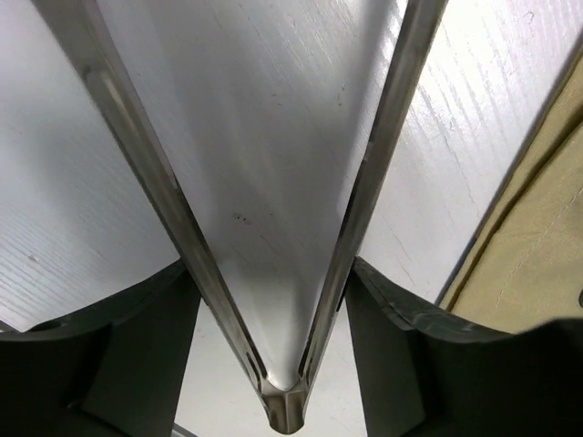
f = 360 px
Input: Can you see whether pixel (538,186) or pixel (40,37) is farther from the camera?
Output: pixel (538,186)
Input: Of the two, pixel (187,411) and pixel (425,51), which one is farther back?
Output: pixel (187,411)
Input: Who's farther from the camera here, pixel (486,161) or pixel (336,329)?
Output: pixel (336,329)
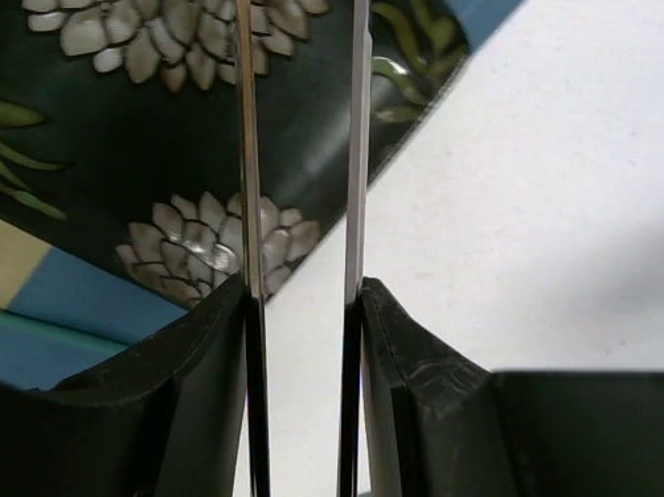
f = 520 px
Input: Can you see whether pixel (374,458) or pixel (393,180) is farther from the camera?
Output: pixel (393,180)
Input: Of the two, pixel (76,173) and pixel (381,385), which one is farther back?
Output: pixel (76,173)
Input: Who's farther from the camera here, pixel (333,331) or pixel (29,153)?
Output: pixel (333,331)
